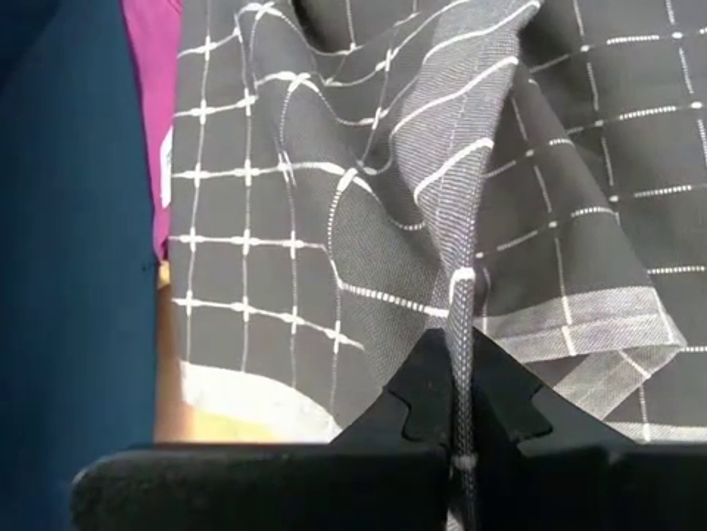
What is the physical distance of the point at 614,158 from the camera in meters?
0.175

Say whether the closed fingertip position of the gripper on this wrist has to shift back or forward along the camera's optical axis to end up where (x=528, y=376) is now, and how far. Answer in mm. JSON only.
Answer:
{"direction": "back", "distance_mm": 32}

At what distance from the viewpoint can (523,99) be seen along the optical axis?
177mm

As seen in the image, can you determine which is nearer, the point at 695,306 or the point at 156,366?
the point at 695,306

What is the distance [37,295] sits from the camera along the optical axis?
1.265ft

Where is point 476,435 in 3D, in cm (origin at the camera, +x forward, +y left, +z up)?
(7.6, -2.0, -2.8)

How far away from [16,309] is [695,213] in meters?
0.464

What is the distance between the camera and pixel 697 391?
158 millimetres

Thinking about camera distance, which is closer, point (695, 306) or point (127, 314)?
point (695, 306)

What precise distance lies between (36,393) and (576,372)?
1.279ft

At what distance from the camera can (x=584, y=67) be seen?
18.1 cm

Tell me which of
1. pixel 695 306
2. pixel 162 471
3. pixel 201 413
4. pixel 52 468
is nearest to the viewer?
pixel 162 471

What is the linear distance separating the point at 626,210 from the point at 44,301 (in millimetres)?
396

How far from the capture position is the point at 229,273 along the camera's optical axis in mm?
253

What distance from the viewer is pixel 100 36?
33.3 centimetres

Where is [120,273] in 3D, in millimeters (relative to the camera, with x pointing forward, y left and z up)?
(326, 151, -5)

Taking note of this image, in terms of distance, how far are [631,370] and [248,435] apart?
19.8cm

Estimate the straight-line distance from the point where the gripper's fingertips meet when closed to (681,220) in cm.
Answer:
12.2

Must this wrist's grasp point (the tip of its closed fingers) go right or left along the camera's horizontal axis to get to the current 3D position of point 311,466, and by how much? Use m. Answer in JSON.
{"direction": "left", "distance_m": 0.024}

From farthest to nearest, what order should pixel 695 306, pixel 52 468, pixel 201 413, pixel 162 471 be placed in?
pixel 52 468, pixel 201 413, pixel 695 306, pixel 162 471

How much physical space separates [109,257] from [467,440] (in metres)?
0.313

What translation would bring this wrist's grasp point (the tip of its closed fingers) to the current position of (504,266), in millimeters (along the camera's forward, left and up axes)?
(73, -37, 20)

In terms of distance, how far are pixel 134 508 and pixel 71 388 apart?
370 millimetres

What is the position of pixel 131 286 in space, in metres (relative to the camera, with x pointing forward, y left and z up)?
(0.319, 0.140, -0.014)

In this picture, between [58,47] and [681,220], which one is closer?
[681,220]

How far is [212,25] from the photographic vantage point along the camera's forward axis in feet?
0.873

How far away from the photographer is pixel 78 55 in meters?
0.349
